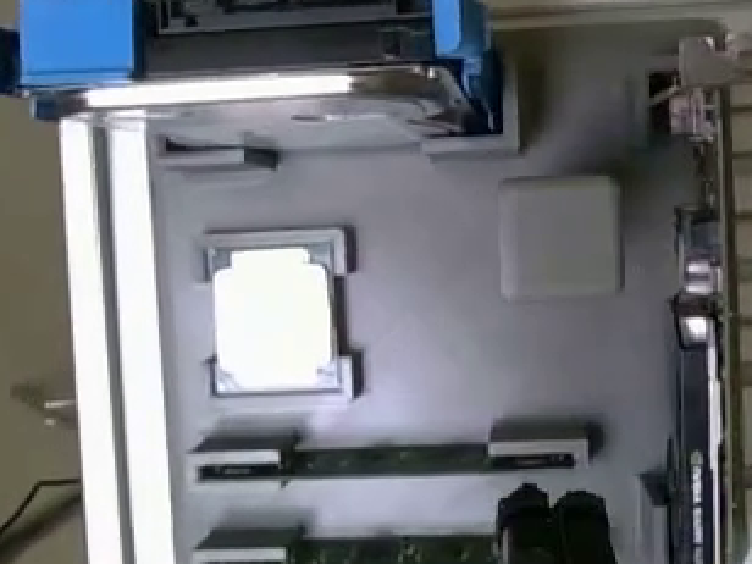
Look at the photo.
**Question:** Ignore everything else; how wide is the square silver processor at x=274, y=279?
[a] 0.031 m
[b] 0.046 m
**Answer:** b

